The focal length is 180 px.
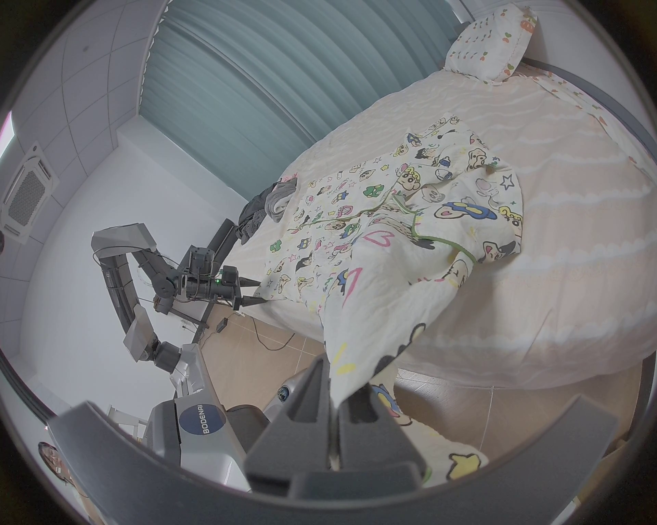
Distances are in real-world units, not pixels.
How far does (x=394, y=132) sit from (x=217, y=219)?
2.71 metres

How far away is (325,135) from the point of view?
60.07 inches

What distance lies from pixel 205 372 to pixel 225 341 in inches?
57.79

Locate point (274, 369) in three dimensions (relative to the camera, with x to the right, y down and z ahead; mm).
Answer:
(-310, 613, 902)

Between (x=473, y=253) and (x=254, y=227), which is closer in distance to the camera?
(x=473, y=253)

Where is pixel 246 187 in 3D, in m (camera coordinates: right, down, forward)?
(-1.211, -1.130, 2.378)

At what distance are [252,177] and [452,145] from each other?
2528 mm

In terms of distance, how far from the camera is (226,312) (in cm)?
190.4

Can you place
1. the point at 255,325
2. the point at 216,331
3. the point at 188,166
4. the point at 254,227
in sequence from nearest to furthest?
1. the point at 254,227
2. the point at 255,325
3. the point at 216,331
4. the point at 188,166

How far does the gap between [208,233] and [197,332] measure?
149.0 cm

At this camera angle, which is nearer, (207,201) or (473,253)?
(473,253)

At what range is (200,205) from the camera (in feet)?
7.21

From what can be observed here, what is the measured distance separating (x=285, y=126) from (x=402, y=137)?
5.327ft

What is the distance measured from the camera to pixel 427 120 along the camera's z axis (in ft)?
1.27

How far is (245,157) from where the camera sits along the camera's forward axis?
1.91 metres

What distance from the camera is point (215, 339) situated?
171.8 cm

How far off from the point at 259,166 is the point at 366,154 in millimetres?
1990

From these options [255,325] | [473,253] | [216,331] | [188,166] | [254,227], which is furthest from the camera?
[188,166]

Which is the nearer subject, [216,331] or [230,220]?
[216,331]

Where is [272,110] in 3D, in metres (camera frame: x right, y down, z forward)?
(-0.551, -1.505, 1.361)

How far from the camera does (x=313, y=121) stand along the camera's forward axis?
1.42m

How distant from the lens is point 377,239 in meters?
0.11

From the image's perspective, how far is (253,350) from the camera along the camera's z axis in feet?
3.72
